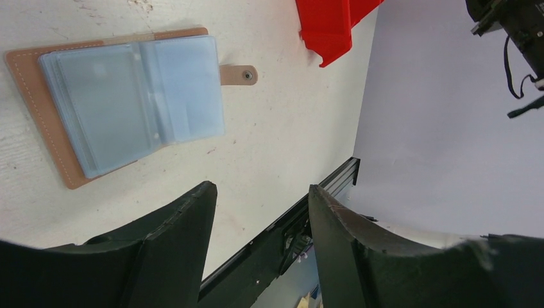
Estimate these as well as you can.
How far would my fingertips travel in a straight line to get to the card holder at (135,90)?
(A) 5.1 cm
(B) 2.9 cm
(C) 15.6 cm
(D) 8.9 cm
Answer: (C)
